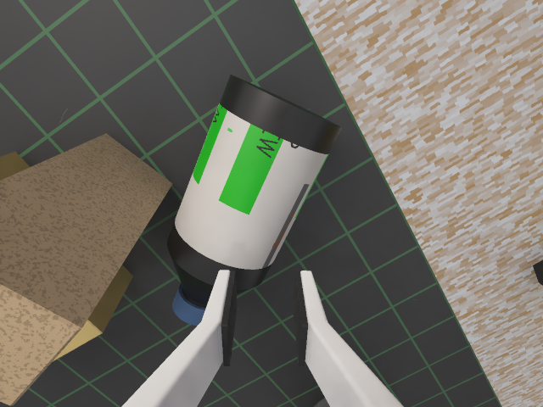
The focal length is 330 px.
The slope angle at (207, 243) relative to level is 22 degrees.
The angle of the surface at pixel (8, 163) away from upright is 0 degrees.
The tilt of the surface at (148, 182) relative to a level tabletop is 90 degrees.
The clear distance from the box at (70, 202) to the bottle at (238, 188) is 10 mm.
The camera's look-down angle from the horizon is 68 degrees.
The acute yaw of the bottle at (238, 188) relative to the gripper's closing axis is 67 degrees.
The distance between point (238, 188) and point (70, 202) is 70 mm.
